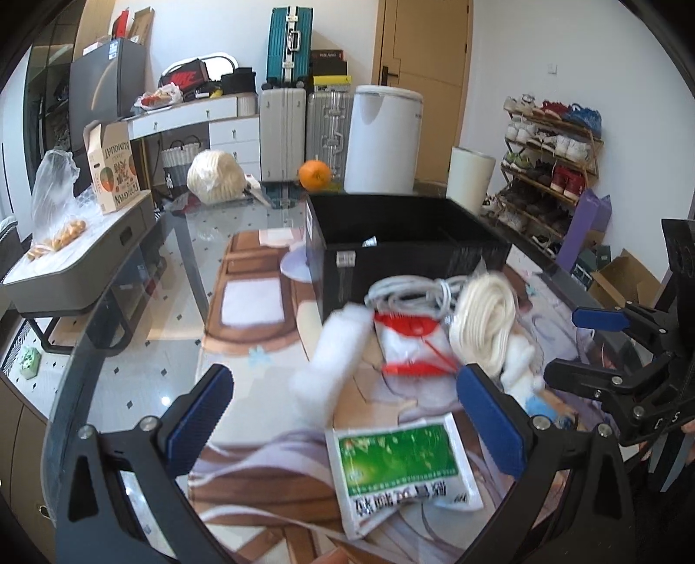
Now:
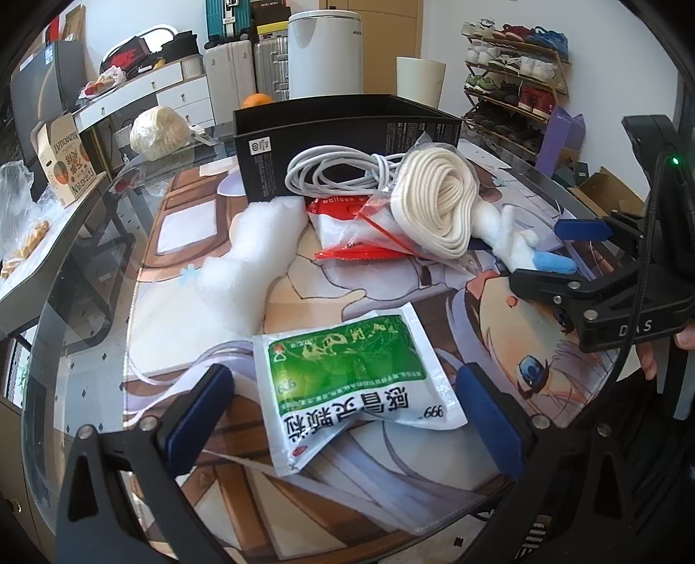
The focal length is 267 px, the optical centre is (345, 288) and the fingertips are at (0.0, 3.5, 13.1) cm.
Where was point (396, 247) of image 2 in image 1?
[446, 367]
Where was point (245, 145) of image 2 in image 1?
[332, 256]
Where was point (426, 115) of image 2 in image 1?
[484, 238]
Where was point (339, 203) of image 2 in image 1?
[403, 319]
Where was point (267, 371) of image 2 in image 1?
[339, 461]
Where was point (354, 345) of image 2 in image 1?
[409, 447]
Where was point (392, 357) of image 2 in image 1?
[436, 458]
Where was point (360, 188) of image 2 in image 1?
[422, 308]
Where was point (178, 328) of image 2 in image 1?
[250, 408]
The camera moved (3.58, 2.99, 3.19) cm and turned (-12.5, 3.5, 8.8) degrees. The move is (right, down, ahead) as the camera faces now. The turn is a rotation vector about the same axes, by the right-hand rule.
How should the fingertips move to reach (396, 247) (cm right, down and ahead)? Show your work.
Same point in image 1: (446, 367)
Lens distortion: too large to triangulate
Estimated depth ≈ 14.7 cm
Right of the camera = (x − centre x) × depth / focal length = (396 − 345) × 14.7 / 267 = 2.8 cm
Down from the camera = (y − centre y) × depth / focal length = (247 − 288) × 14.7 / 267 = -2.3 cm
Offset = (right, down, depth) − fingertips = (2.8, -2.3, 14.7) − (0.0, 3.5, 13.1) = (2.8, -5.8, 1.6) cm
Would closing now pinch that exact spot? no
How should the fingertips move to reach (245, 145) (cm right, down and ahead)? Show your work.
Same point in image 1: (332, 256)
Lens distortion: too large to triangulate
Estimated depth ≈ 13.8 cm
Right of the camera ≈ -6.2 cm
Down from the camera ≈ -8.7 cm
Offset = (right, down, depth) − fingertips = (-6.2, -8.7, 13.8) − (0.0, 3.5, 13.1) = (-6.2, -12.2, 0.7) cm
Would closing now pinch that exact spot? no
